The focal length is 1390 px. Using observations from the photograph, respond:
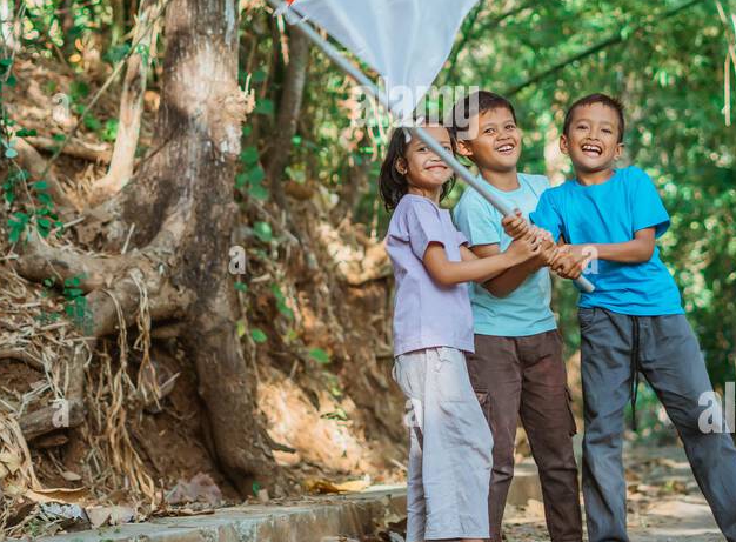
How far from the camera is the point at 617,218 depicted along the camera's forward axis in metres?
5.07

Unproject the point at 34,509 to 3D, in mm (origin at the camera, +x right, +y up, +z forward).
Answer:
(-1135, -809, 4857)

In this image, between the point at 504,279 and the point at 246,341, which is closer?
the point at 504,279

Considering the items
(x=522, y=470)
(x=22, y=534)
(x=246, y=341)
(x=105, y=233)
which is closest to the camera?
(x=22, y=534)

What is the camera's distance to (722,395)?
617cm

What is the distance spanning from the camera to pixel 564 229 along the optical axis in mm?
5165

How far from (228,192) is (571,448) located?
235cm

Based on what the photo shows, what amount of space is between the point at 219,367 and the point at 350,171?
4138 mm

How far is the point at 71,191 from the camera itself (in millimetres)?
7406

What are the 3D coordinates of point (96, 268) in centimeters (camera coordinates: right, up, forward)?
(-121, 1, 626)

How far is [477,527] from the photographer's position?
4.79 meters

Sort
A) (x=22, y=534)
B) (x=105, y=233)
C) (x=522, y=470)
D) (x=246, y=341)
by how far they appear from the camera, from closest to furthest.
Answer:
1. (x=22, y=534)
2. (x=105, y=233)
3. (x=246, y=341)
4. (x=522, y=470)

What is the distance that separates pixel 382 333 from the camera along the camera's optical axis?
982 centimetres

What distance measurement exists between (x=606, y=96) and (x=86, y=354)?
2.46 meters

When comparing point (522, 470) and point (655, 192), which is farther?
point (522, 470)

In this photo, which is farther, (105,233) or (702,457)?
(105,233)

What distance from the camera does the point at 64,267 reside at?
6.17 m

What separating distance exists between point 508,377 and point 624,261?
61cm

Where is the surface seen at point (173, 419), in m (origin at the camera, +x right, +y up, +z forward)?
(-0.91, -0.69, 6.66)

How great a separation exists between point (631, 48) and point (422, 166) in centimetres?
893

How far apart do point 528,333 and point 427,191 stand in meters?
0.65

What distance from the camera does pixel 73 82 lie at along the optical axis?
27.0 ft

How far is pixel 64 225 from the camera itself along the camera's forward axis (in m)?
6.50
